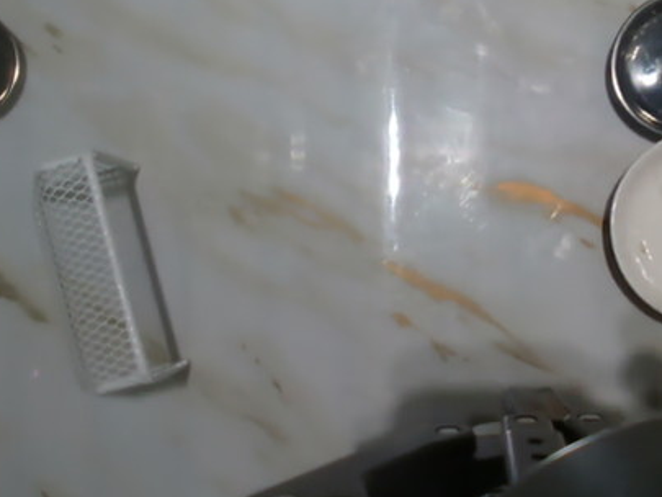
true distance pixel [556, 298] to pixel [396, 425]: 11.0cm
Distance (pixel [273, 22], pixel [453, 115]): 11.2cm
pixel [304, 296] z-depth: 40.6cm
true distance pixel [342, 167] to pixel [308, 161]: 1.9cm
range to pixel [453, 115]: 39.8cm
